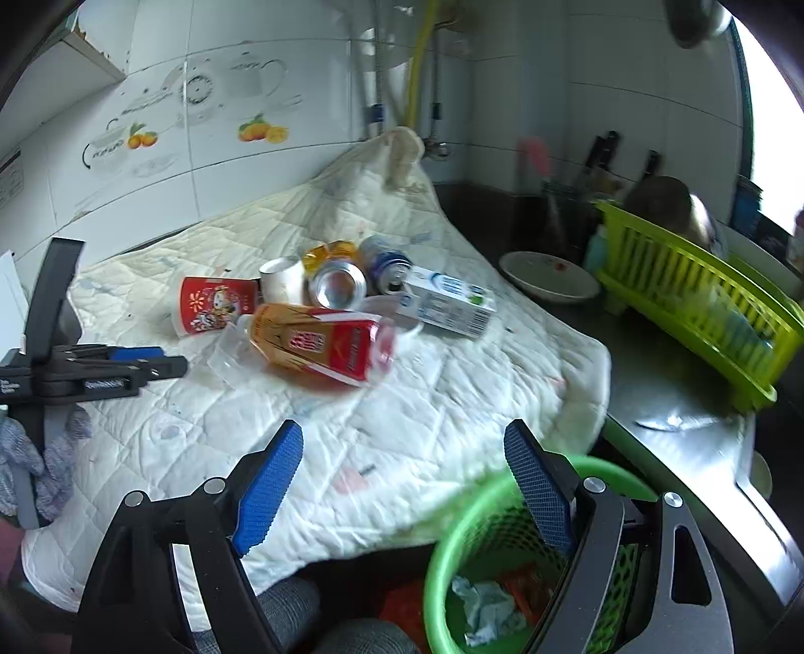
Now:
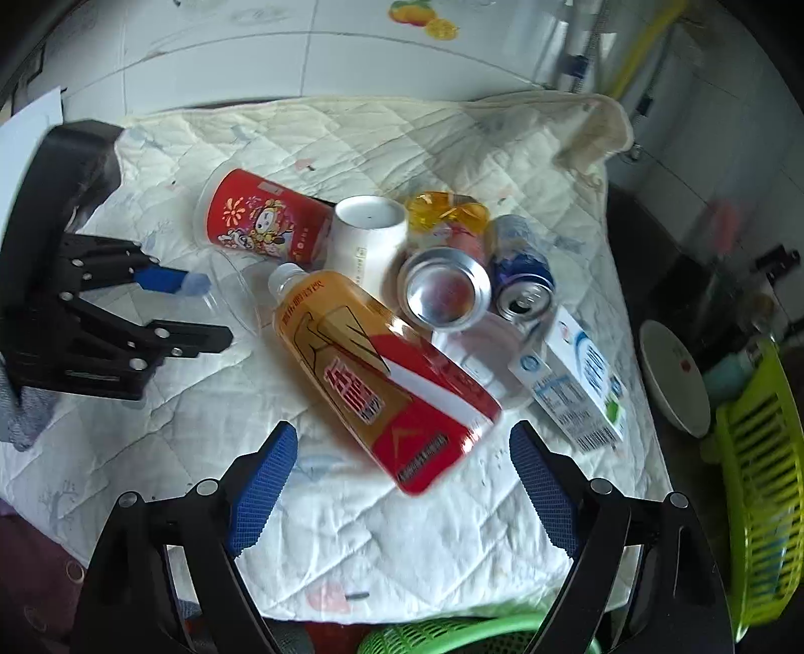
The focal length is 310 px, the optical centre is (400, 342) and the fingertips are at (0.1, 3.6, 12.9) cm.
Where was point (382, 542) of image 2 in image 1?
[366, 430]
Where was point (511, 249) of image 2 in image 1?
[374, 255]
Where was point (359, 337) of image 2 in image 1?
[298, 315]
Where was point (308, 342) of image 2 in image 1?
[273, 334]
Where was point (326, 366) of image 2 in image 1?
[288, 339]
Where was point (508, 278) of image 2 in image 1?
[378, 271]
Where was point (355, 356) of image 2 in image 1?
[299, 323]
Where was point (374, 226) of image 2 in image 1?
[284, 268]
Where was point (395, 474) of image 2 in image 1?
[347, 369]
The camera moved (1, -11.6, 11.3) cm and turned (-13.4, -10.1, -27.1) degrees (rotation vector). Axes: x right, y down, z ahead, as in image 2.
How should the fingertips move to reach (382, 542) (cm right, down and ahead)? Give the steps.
Same point in image 1: (366, 430)
Lens distortion: too large to triangulate
Depth by eye ≈ 15.9 cm
Right of the camera ≈ -1.1 cm
Down from the camera ≈ 12.0 cm
Offset = (right, down, depth) - fingertips = (-1.1, 12.0, 15.9) - (0.1, 3.6, 12.9) = (-1.2, 8.4, 3.0) cm
Between the fingers? no
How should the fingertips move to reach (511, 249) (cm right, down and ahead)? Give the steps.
Same point in image 1: (374, 255)
Lens distortion: small
Without the rotation = (374, 255) rotated by (13.4, 10.1, 27.1) degrees = (493, 181)
Disparity in y = 181 - 249 = -68 px
Pixels from centre = 181 - 342 = -161 px
Depth = (focal length × move down - pixels from centre × move ahead) / disparity = (310 × (-11.6) - (-161) × 11.3) / (-68) = (-3596 - (-1819.3)) / (-68) = -1776.7 / (-68) = 26.1 cm
Right of the camera ≈ 10.1 cm
Down from the camera ≈ -8.5 cm
Offset = (right, down, depth) - fingertips = (10.1, -8.5, 26.1) - (0.1, 3.6, 12.9) = (10.0, -12.1, 13.2) cm
Between the fingers? no
